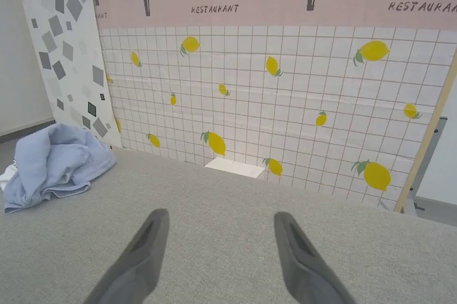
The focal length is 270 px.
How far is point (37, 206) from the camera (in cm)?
43.5
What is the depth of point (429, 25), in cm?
63.2
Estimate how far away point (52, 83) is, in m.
1.441
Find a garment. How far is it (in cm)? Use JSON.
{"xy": [52, 164], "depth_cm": 45.0}
